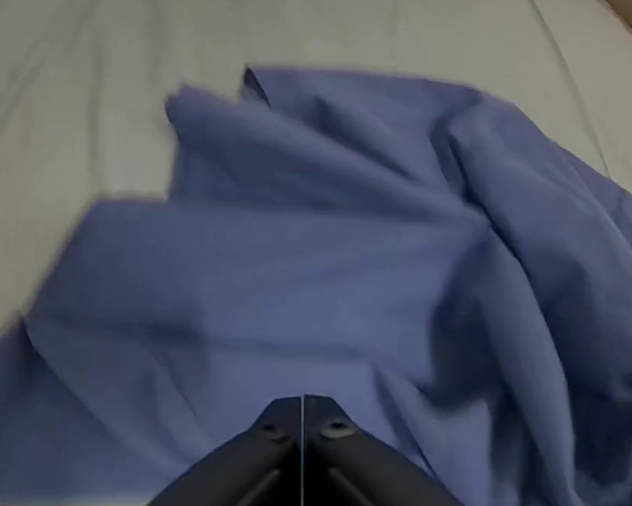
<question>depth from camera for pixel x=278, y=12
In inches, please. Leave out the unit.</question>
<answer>13.6</answer>
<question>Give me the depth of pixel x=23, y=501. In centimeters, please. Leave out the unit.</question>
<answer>14.3</answer>
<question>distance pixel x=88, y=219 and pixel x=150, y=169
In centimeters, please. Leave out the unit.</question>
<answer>5.2</answer>
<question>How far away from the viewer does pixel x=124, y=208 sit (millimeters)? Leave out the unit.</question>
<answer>210</answer>
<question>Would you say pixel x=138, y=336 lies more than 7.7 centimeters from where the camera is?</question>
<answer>Yes.</answer>
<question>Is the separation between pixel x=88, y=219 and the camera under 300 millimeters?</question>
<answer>Yes.</answer>
